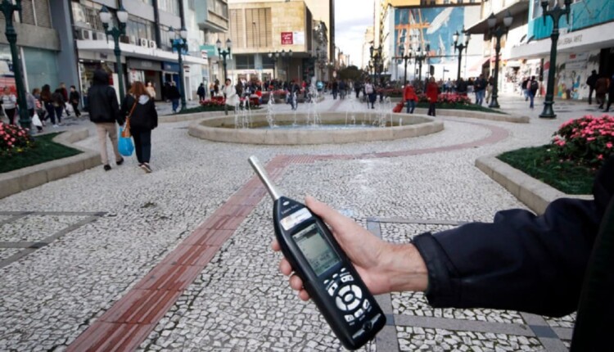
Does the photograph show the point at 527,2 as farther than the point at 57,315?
Yes

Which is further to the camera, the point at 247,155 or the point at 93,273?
the point at 247,155

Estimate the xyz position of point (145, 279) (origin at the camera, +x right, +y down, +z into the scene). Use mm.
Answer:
(-1360, 871, 3674)

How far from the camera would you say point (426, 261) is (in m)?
1.19

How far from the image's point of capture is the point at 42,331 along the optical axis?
9.56 feet

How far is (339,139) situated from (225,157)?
3234mm

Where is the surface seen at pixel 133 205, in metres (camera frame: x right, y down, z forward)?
(-2.37, 0.41, 5.99)

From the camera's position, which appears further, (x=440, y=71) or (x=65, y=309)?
(x=440, y=71)

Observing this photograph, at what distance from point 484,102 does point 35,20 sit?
1123 inches

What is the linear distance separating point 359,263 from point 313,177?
6.14 metres

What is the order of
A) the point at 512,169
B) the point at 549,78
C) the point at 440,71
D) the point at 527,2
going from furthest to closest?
the point at 440,71, the point at 527,2, the point at 549,78, the point at 512,169

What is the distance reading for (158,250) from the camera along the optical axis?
170 inches

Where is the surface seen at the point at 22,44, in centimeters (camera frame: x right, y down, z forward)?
(-1502, -694, 2306)

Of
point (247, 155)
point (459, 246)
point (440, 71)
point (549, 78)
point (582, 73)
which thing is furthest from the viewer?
point (440, 71)

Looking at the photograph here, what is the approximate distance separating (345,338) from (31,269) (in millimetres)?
3840

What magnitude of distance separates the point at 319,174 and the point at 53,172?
473cm

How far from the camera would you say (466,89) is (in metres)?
31.2

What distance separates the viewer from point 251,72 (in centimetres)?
7212

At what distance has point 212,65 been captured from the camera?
179 feet

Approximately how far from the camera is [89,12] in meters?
29.0

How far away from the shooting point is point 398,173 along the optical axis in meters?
7.71

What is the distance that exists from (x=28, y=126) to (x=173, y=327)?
14618mm

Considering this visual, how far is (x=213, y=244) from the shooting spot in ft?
14.7
